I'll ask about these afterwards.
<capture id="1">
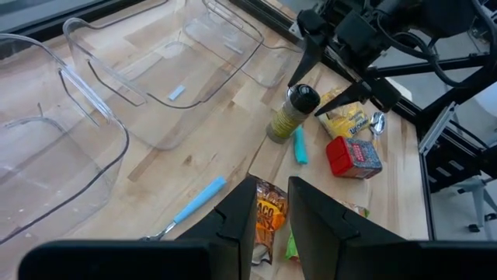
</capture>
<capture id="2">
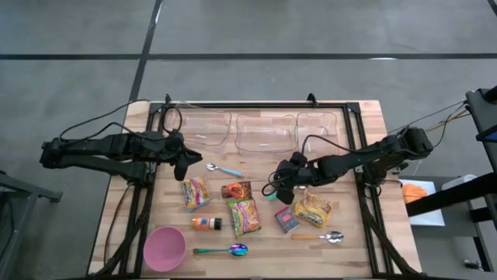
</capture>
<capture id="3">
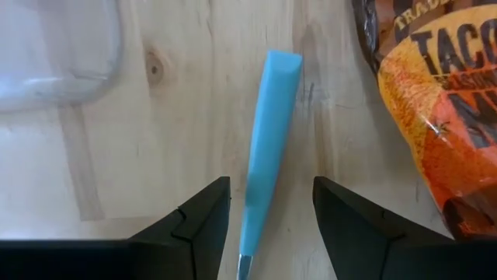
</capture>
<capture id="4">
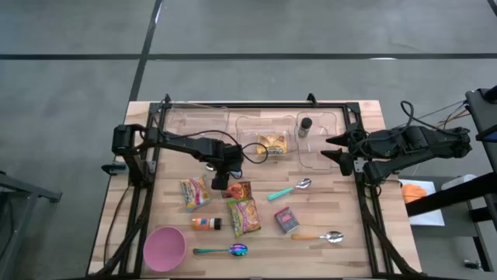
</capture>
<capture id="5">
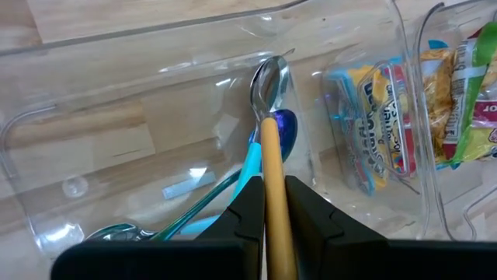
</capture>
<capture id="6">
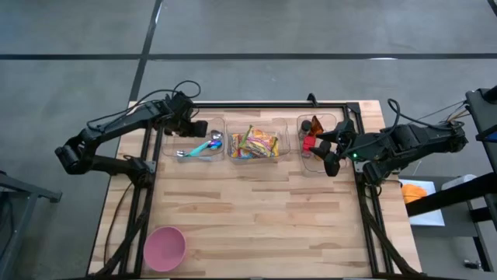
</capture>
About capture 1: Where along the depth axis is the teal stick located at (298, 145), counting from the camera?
Looks like 45.1 cm.
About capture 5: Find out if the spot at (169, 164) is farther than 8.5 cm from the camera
Yes
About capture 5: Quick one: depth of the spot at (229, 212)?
Maybe 7.2 cm.
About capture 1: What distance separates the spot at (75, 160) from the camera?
Maybe 29.7 cm.
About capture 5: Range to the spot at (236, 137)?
The depth is 22.3 cm.
